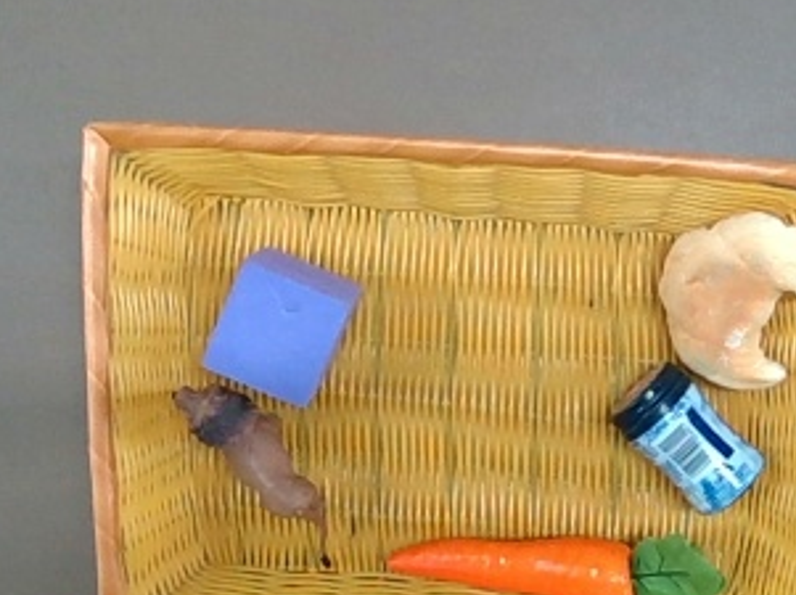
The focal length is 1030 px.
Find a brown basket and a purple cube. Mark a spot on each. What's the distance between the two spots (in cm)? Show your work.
Brown basket: pixel (506, 263), depth ≈ 57.7 cm
Purple cube: pixel (289, 308), depth ≈ 52.5 cm
Offset across the image ≈ 11.4 cm
Depth offset = 57.7 − 52.5 = 5.2 cm
Distance = √(offset across the image² + depth offset²) = √(11.4² + 5.2²) = 12.5 cm
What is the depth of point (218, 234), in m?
0.574
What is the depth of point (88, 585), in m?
0.611
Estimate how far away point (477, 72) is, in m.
0.570
